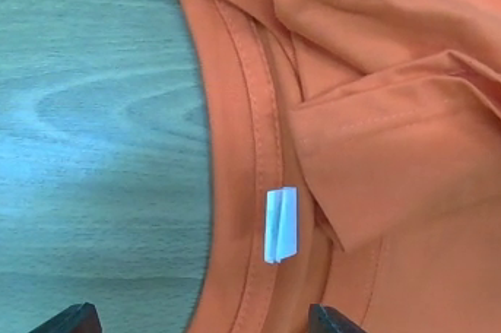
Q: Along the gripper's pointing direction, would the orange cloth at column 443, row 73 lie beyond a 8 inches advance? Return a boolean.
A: false
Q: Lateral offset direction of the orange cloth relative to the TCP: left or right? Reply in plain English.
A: Aligning the TCP with the orange cloth requires a shift to the right.
